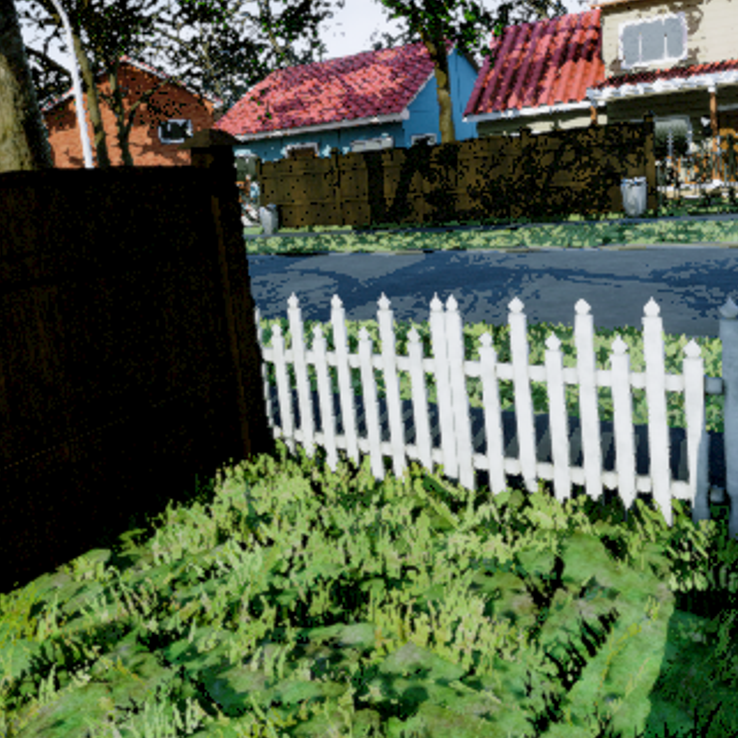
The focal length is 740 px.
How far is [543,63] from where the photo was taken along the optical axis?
24.5m

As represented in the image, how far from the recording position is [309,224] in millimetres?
24902

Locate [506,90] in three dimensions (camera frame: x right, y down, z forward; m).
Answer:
(4.88, -9.89, 24.62)

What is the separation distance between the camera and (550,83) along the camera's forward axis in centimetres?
2367

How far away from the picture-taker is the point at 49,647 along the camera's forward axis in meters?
3.54

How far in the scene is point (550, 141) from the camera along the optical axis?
63.8 ft

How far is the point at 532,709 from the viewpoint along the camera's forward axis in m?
2.68

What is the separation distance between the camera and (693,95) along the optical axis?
20.5 m

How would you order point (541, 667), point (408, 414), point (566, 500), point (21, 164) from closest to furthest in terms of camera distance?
point (541, 667) → point (566, 500) → point (408, 414) → point (21, 164)

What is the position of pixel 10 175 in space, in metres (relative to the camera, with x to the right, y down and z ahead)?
(-1.82, -1.00, 3.73)

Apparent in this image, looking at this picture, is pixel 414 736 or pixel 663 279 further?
pixel 663 279

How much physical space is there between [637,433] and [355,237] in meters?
16.1

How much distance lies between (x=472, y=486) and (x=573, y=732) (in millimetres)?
1992

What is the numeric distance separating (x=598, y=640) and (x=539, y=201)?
726 inches

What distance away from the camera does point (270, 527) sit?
447cm

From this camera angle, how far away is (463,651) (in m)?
3.18

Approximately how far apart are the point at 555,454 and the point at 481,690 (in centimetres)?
164

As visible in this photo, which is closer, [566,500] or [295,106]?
[566,500]

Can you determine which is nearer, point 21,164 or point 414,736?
point 414,736

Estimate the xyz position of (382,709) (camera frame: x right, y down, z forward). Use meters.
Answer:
(0.06, 1.19, 2.87)

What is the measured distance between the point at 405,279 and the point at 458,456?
9140 mm

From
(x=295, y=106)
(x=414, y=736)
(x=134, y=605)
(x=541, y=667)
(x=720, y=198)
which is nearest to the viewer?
(x=414, y=736)

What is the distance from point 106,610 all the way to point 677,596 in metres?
2.52
